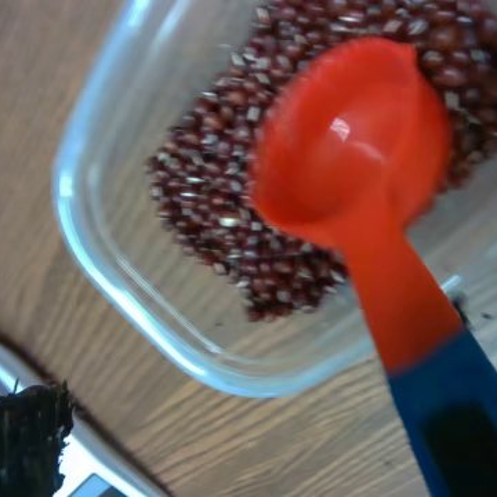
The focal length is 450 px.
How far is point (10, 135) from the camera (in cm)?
24.9
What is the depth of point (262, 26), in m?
0.156
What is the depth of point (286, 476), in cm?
26.9
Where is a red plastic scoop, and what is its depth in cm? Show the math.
Position in the image: (352, 149)
Opposite edges: (258, 211), (429, 202)
Apparent span = √((429 - 258)² + (211 - 202)²) = 171 px
True span ≈ 5.5 cm
Distance from the camera = focal length × true span / apparent span = 450 × 5.5 / 171 = 14.5 cm
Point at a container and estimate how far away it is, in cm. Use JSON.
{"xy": [481, 213], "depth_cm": 11.8}
